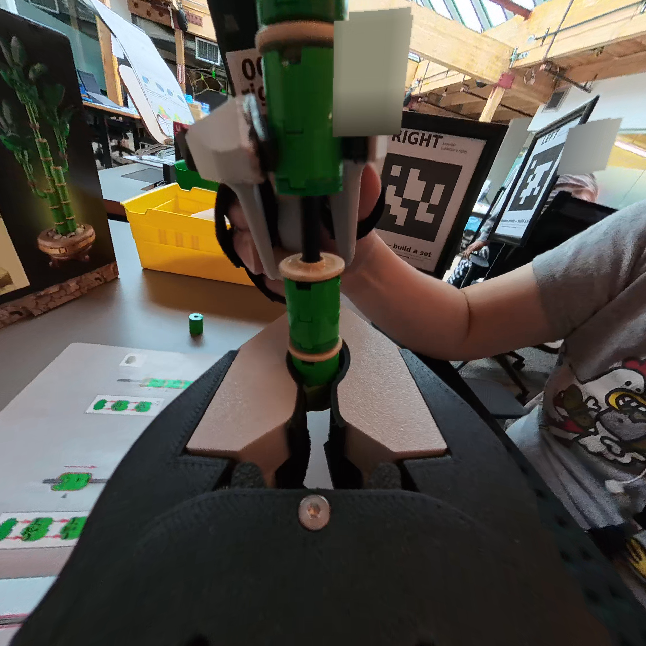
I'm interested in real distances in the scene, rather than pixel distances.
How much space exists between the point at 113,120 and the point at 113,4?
11.206 feet

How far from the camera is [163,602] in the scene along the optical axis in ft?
0.133

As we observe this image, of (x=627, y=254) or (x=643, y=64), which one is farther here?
(x=643, y=64)

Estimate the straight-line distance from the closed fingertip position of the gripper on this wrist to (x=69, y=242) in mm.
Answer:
353

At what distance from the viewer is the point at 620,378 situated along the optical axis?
0.872 feet

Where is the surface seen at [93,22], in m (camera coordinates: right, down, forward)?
(-4.073, -5.326, 4.807)

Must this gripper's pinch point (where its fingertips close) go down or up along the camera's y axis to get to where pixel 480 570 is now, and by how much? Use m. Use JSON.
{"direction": "down", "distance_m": 0.054}

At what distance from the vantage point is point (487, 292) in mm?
345

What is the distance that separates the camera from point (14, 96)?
9.52 inches

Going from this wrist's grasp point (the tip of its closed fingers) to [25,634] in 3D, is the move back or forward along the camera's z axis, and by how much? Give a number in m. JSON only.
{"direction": "back", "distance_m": 0.112}

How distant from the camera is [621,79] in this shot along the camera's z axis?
464.1cm

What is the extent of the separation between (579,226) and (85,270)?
149.8 centimetres

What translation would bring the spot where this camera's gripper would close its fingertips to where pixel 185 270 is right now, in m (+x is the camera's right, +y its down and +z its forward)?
(-0.228, -0.073, 0.297)

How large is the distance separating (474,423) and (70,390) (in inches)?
12.48

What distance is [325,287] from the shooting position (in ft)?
0.236

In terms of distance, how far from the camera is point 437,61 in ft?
16.403

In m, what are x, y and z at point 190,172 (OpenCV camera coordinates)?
(-0.310, -0.352, 0.635)

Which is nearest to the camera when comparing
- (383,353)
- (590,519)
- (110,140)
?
(383,353)

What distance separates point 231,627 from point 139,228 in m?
0.483

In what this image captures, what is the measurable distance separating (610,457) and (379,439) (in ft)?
1.137

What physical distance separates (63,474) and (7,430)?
0.208ft

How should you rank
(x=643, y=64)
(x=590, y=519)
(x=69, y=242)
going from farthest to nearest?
1. (x=643, y=64)
2. (x=69, y=242)
3. (x=590, y=519)

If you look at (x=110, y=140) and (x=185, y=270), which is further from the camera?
(x=110, y=140)

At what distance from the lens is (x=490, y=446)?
0.212ft

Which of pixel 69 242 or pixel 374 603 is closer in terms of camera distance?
pixel 374 603

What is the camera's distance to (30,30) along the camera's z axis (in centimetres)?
24.1

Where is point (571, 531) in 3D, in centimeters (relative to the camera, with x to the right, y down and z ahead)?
(20.2, 16.9, 22.0)
